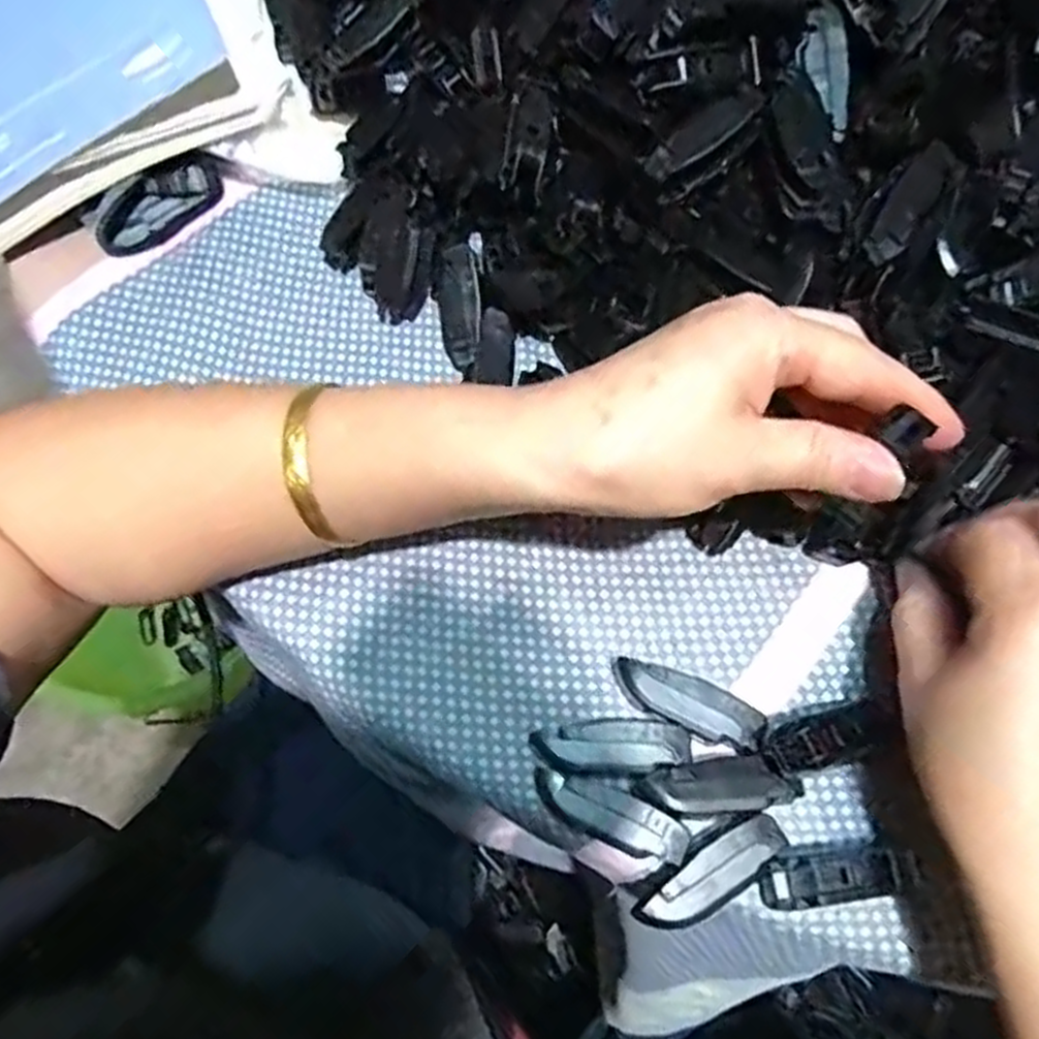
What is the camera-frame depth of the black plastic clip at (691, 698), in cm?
29.4
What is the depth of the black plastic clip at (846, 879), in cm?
27.2
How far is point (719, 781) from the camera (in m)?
0.278
